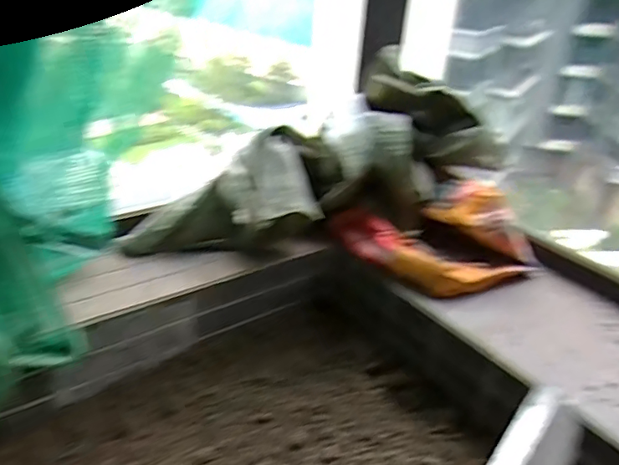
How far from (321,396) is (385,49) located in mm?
639

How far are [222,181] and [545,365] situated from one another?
1.793 ft

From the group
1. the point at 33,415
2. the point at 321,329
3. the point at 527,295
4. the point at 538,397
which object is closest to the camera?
the point at 538,397

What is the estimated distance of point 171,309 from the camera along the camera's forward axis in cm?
82.1

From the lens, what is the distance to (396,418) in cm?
78.8

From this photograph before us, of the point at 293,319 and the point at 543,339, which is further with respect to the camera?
the point at 293,319

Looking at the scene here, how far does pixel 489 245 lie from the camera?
2.887 feet

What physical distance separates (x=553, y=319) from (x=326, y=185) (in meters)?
0.457

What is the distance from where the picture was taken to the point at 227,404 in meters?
0.806

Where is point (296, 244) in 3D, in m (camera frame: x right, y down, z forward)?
(-0.022, 0.020, 0.900)

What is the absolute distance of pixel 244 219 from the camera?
787 mm

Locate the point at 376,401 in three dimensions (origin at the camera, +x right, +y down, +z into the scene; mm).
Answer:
(102, 256, 818)

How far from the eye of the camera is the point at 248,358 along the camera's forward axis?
2.880 feet

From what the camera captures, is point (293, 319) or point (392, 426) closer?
point (392, 426)

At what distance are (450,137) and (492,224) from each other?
0.607 feet

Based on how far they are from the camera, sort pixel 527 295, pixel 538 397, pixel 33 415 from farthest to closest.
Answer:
pixel 527 295 → pixel 33 415 → pixel 538 397

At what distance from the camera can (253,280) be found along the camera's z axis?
0.928 meters

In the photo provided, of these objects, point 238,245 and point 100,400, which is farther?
point 238,245

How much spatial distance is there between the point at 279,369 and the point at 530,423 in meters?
0.493

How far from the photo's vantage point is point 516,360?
2.387 ft

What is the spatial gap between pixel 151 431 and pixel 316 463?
0.237 m

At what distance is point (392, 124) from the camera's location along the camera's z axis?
912 millimetres

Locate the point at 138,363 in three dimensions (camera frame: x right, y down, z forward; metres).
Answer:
(-0.257, 0.197, 0.808)
